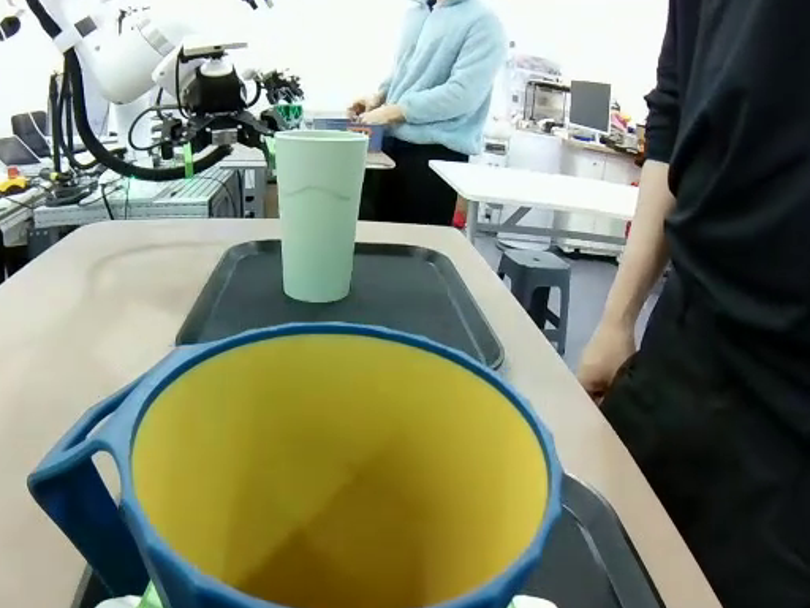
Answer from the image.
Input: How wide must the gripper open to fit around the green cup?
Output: 7.3 cm
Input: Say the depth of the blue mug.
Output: 14.7 cm
